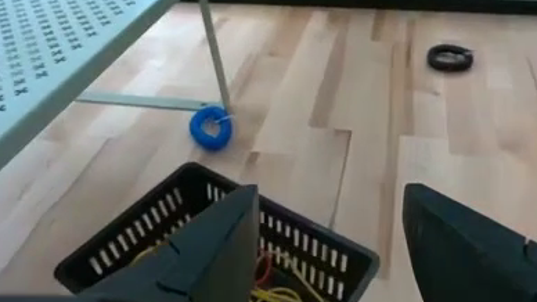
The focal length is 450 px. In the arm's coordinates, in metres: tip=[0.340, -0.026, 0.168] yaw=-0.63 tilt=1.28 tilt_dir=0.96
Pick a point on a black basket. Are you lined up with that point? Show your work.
Black basket: pixel (338, 263)
Going straight down, the gripper lands: below the image
Error right in the image ~ 0.008 m
Error up in the image ~ 0.086 m
Image right, in the arm's axes = (cos(yaw), sin(yaw)) = (cos(-0.63), sin(-0.63)) = (0.808, -0.589)
Image up, in the arm's axes = (-sin(yaw), cos(yaw)) = (0.589, 0.808)
Move = error right * image right + error up * image up = 0.008 * (0.808, -0.589) + 0.086 * (0.589, 0.808) = (0.057, 0.065) m
Goal = tip + move = (0.340, -0.026) + (0.057, 0.065) = (0.397, 0.039) m
Distance to move = sqrt(0.057**2 + 0.065**2) = 0.086 m
Lined up (within 0.02 m)? 0.086 >= 0.02, so no
